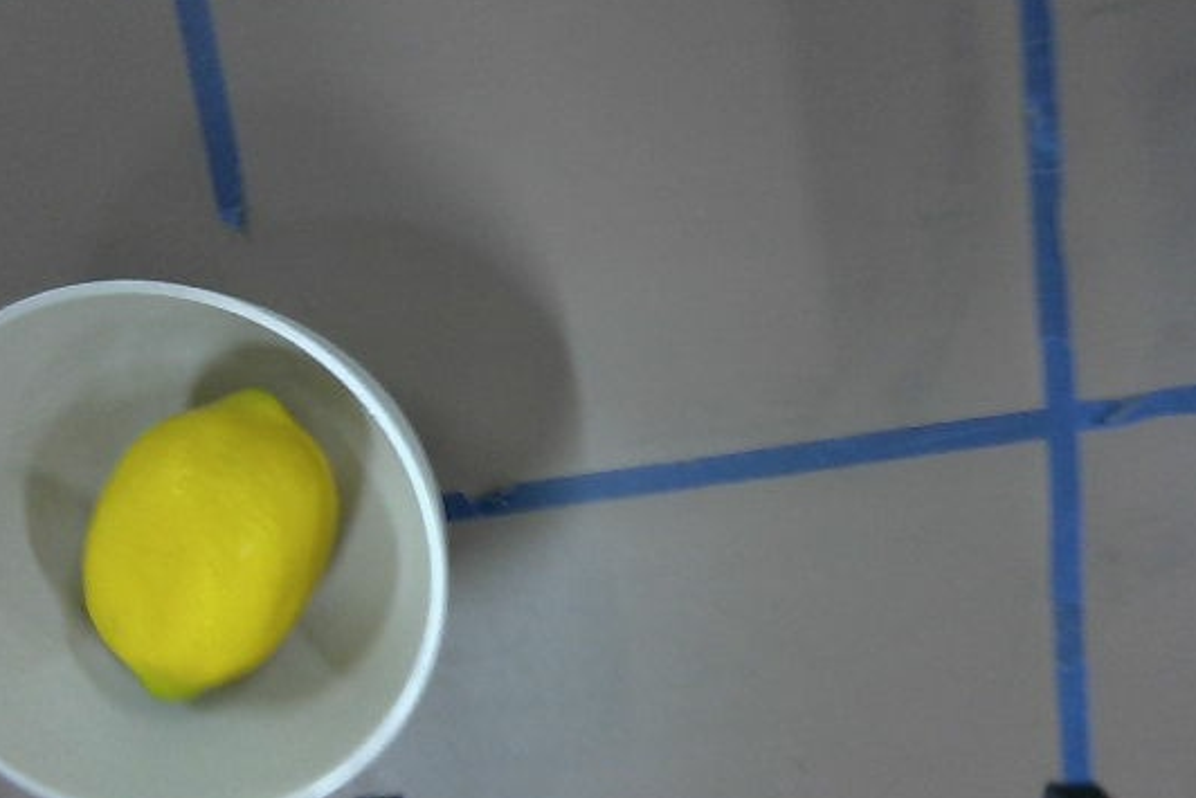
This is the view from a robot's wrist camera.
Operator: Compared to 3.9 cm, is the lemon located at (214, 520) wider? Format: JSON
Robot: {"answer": true}
